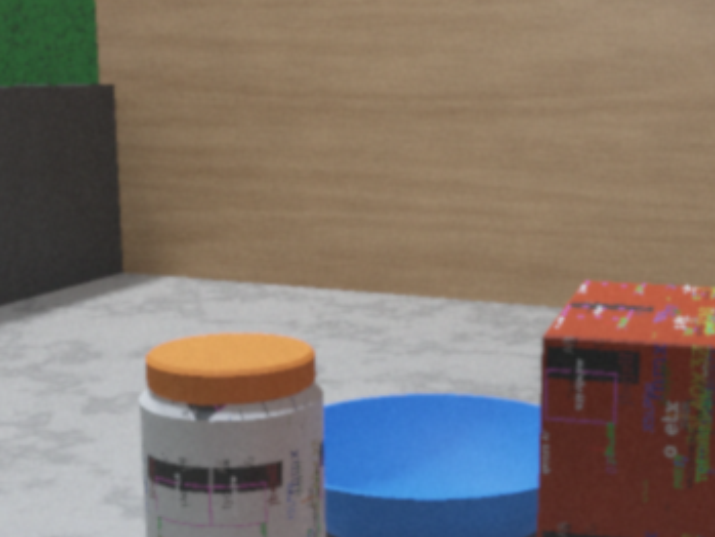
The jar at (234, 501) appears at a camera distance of 0.51 meters.
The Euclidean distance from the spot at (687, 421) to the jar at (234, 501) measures 0.23 meters.
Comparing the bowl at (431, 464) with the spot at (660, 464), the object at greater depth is the bowl at (431, 464).
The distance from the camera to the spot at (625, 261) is 1.26 meters.
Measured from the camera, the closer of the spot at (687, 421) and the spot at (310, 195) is the spot at (687, 421).
